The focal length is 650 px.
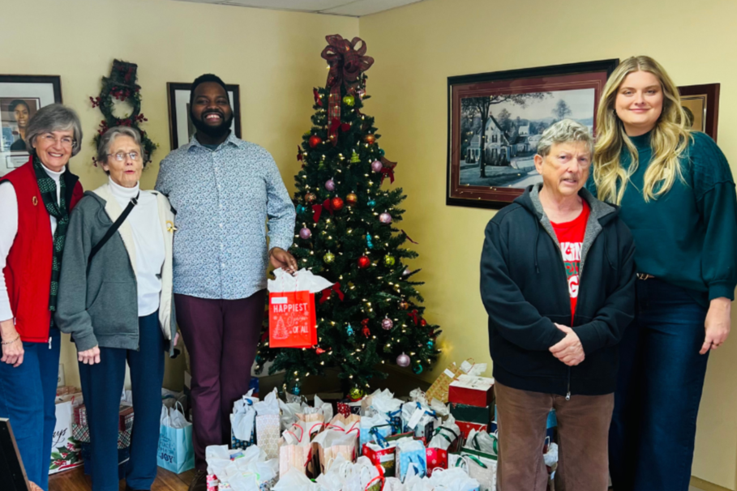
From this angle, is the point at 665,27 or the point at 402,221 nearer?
the point at 665,27

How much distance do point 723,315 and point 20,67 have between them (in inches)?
128

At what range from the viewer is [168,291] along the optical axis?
259 cm

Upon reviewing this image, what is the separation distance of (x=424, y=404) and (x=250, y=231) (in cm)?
114

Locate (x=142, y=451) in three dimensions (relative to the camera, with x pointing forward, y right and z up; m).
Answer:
(2.69, -0.94, -0.86)

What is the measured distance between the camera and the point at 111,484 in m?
2.62

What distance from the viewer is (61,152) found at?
2372mm

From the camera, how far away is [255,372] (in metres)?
3.53

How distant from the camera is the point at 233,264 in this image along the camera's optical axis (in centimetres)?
269

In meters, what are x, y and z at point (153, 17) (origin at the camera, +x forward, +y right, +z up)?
(3.54, -1.17, 1.25)

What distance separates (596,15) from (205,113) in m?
1.77

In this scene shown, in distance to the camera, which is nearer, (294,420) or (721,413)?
(721,413)

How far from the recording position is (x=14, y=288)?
7.51 feet

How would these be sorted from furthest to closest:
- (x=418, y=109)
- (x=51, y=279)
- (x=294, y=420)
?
(x=418, y=109) > (x=294, y=420) > (x=51, y=279)

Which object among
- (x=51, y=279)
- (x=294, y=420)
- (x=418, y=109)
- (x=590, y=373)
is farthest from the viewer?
(x=418, y=109)

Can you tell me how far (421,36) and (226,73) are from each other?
1163 millimetres

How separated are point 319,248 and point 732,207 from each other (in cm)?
189

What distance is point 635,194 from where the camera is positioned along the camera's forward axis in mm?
2143

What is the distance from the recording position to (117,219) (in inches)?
96.5

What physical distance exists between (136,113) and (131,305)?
144cm

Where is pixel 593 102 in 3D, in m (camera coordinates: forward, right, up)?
(2.94, 1.02, 0.65)

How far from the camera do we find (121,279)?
2.44 metres

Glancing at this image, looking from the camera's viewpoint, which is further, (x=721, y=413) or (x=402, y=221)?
(x=402, y=221)
